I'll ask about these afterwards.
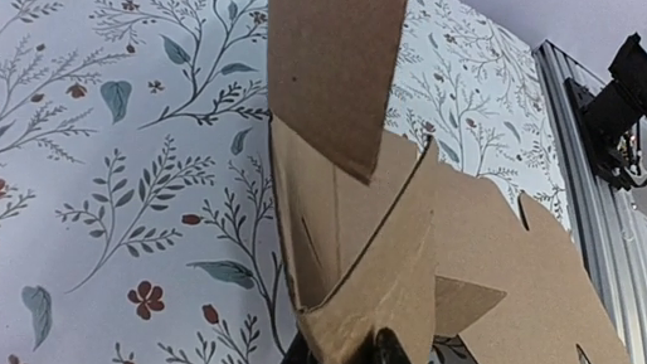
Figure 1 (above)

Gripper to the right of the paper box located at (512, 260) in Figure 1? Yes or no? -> No.
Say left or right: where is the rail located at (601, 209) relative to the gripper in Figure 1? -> right
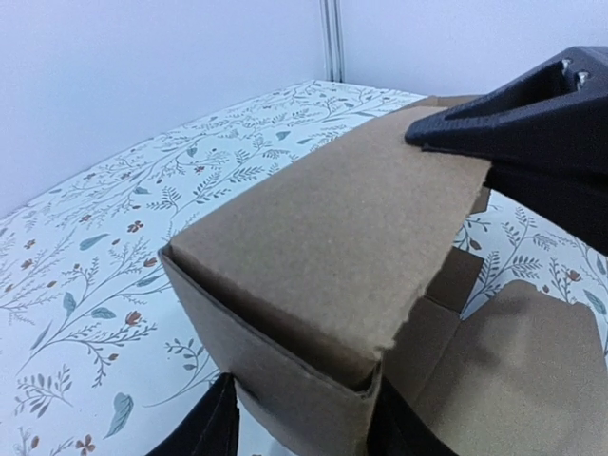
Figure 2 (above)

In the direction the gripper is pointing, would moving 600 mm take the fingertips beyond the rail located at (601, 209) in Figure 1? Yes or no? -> Yes.
